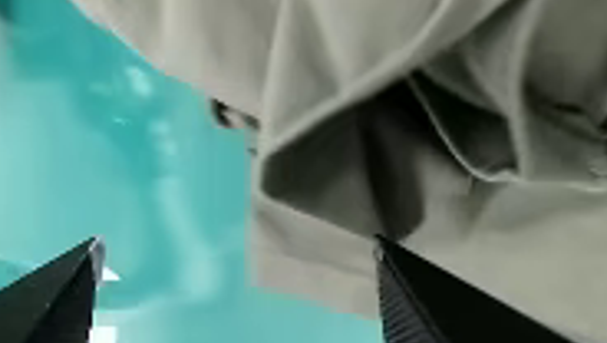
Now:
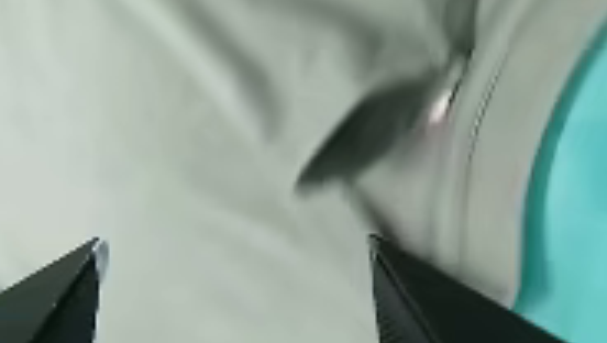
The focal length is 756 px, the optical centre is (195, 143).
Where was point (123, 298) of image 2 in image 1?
[256, 310]
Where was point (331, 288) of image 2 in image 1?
hidden
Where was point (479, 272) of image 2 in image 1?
out of view
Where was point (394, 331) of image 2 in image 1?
on the gripper
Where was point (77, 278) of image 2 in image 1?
on the gripper
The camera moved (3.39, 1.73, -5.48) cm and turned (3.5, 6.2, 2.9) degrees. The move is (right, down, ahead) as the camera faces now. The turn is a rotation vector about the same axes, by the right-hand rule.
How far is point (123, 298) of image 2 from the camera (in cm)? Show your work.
In image 1: (256, 310)
Lens distortion: small
Without the rotation = (256, 310) rotated by (-3.5, -6.2, -2.9) degrees = (184, 357)
Disparity in x = 184 - 123 = 61 px
Pixels from centre = 184 - 195 = -11 px
Depth = (focal length * move right - pixels from centre * move ahead) / disparity = (756 * 3.39 - (-11) * (-5.48)) / 61 = (2562.84 - 60.28) / 61 = 2502.56 / 61 = 41.0 cm
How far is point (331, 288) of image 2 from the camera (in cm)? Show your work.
In image 1: hidden, so can't triangulate
Depth by eye: about 33.2 cm
